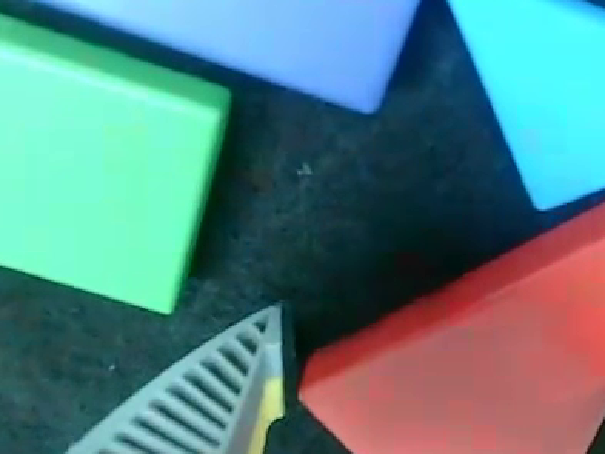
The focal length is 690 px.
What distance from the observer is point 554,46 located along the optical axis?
7.8cm

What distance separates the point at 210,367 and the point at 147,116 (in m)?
0.041

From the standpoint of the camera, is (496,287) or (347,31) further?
(496,287)

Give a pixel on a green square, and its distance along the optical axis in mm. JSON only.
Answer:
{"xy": [77, 159], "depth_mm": 94}

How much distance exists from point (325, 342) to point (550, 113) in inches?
2.26

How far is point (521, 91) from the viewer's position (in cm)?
8.2

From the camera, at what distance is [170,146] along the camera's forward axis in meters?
0.092

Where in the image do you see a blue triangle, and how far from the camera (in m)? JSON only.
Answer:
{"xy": [593, 90], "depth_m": 0.081}

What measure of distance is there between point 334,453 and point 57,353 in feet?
0.184

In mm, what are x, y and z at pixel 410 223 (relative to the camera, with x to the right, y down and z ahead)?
(17, 0, 107)

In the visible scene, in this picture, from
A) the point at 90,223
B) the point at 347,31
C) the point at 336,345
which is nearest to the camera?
the point at 347,31

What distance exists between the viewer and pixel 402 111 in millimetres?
97

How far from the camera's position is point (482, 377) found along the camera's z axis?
0.108 meters

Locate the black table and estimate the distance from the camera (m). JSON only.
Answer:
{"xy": [360, 211], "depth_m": 0.107}

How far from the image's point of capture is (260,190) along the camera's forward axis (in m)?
0.107

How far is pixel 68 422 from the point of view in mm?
141

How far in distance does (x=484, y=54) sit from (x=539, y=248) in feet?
0.113

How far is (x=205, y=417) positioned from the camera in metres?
0.100

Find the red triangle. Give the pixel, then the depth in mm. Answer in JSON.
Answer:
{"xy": [499, 382], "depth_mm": 108}

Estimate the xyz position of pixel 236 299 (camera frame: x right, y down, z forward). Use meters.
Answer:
(-0.011, 0.012, 0.119)
